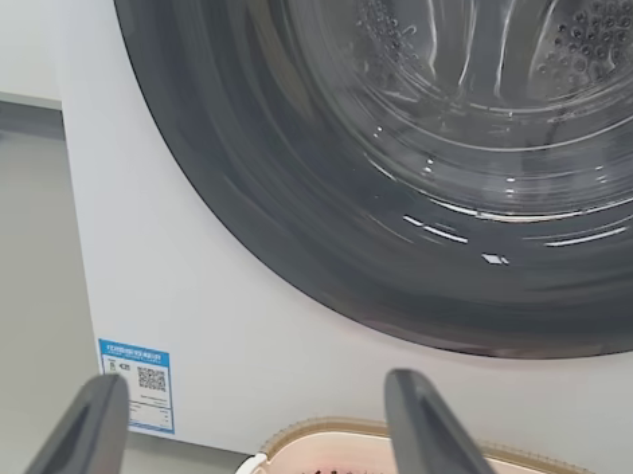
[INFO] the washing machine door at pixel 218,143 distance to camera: 15 inches
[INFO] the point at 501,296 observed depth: 16 inches
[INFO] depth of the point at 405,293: 16 inches
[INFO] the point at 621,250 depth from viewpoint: 16 inches
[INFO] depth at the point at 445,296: 16 inches
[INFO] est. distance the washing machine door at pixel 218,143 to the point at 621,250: 9 inches
